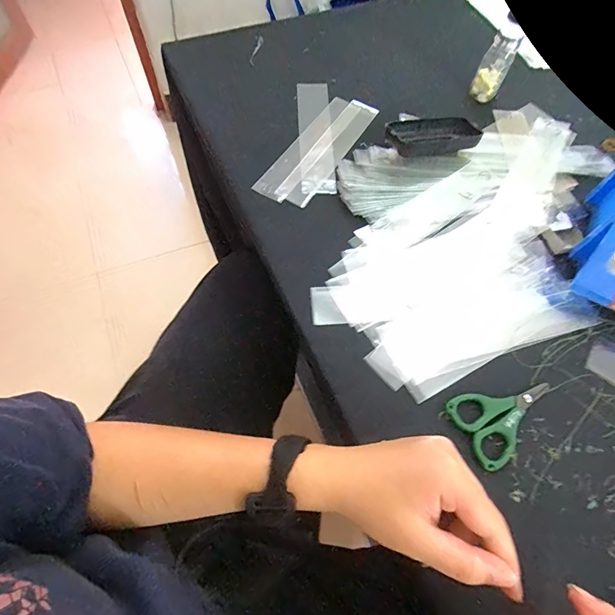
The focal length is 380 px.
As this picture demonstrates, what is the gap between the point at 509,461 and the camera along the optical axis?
0.309 metres

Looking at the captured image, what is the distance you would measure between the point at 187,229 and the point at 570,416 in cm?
126.1

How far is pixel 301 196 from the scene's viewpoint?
421mm

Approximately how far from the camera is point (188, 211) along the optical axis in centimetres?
133.9

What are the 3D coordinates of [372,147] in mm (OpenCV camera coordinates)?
(77, -188, 444)

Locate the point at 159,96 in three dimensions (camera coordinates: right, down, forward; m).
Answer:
(-0.495, -0.704, 1.257)

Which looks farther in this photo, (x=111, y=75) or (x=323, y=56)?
(x=111, y=75)

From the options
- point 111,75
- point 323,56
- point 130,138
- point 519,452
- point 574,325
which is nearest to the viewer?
point 519,452

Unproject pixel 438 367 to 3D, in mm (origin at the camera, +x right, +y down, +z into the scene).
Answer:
(119, 55, 344)

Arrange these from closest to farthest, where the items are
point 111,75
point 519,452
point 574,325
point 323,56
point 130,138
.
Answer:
point 519,452 < point 574,325 < point 323,56 < point 111,75 < point 130,138

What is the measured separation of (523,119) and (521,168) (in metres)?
0.099

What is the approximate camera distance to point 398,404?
0.331 meters

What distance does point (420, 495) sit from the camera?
9.35 inches

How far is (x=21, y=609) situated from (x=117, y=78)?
4.542ft

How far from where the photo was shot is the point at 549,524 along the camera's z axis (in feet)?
0.958

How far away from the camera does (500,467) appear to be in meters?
0.306

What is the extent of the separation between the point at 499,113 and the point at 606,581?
503mm

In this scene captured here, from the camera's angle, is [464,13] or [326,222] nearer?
[326,222]

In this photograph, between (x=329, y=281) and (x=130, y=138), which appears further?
(x=130, y=138)

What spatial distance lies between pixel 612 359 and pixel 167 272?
1.226 metres

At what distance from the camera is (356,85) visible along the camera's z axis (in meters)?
0.625

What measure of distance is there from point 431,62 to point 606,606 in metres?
0.715

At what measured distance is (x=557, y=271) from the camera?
385 millimetres
